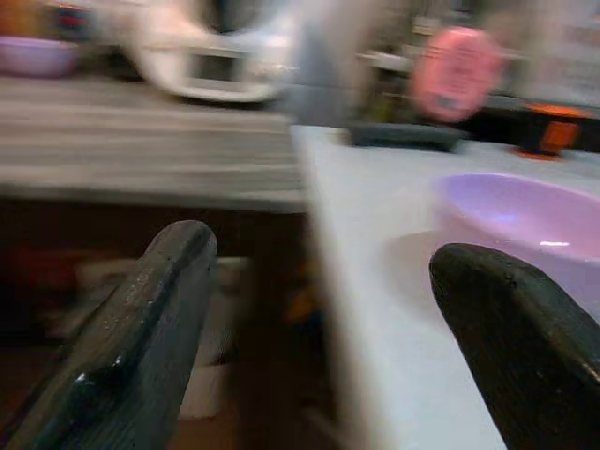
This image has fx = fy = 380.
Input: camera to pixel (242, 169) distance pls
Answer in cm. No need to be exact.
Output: 45 cm.
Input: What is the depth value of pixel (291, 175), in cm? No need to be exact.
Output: 45 cm.
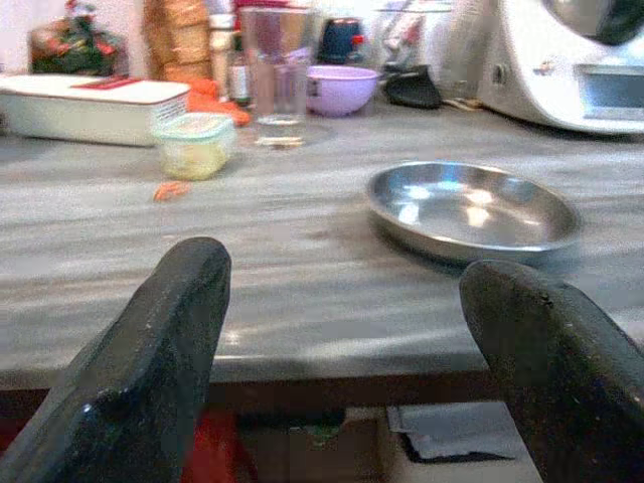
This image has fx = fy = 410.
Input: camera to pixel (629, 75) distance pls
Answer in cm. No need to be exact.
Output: 59 cm.
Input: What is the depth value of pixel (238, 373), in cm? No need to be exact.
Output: 21 cm.
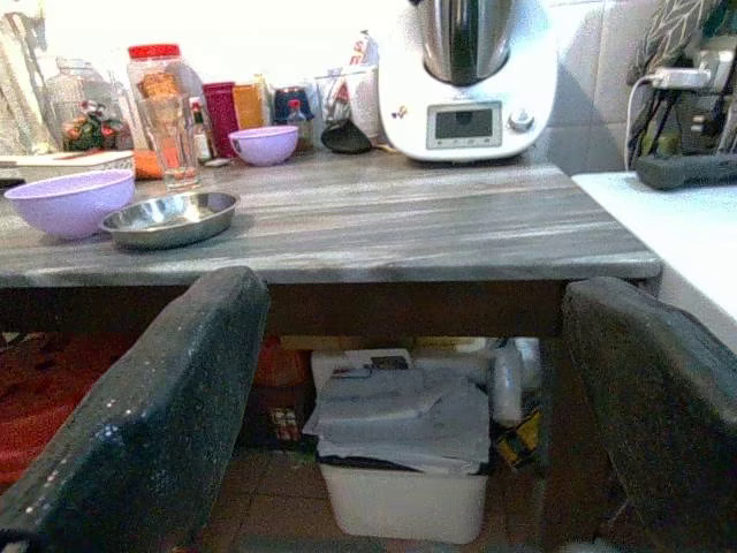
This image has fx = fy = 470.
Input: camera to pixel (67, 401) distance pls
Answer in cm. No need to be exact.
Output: 73 cm.
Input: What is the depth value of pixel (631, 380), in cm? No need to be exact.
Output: 8 cm.
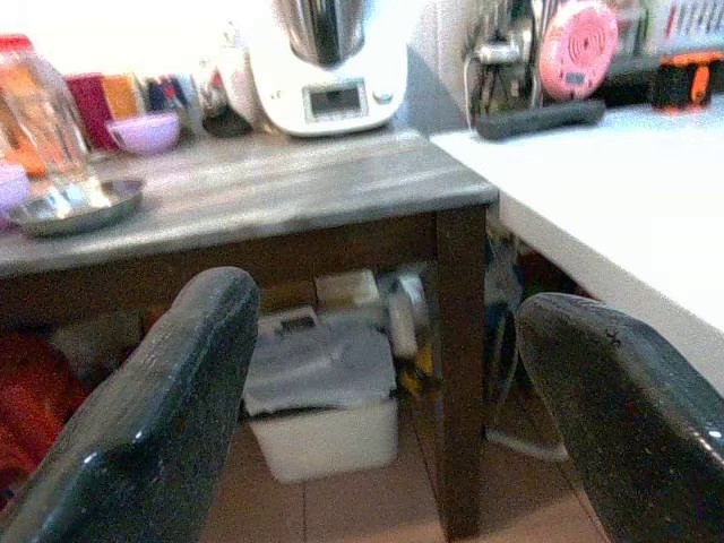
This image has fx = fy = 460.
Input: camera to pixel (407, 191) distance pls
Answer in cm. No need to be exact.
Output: 54 cm.
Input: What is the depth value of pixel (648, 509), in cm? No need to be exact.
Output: 7 cm.
